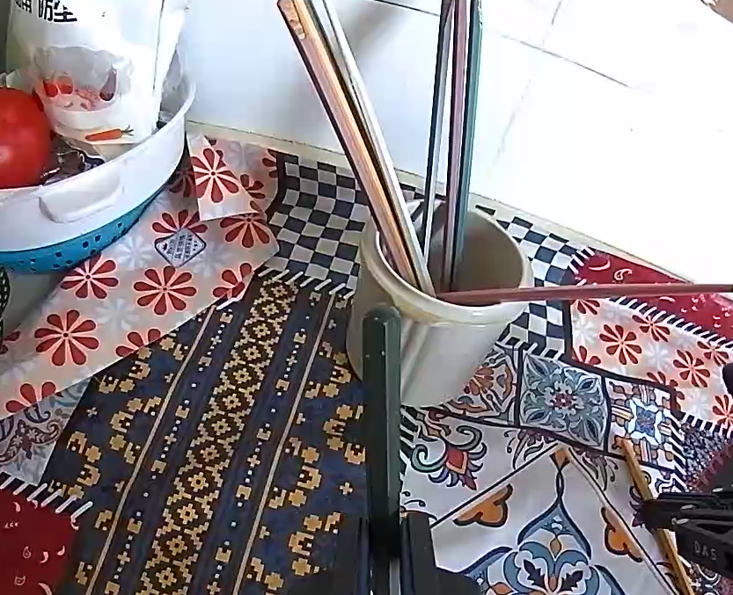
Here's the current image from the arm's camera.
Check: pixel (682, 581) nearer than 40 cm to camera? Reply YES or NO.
YES
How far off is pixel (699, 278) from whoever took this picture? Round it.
Pixel (699, 278) is at a depth of 40 cm.
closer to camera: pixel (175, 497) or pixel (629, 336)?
Of pixel (175, 497) and pixel (629, 336), the one in front from the camera's view is pixel (175, 497).
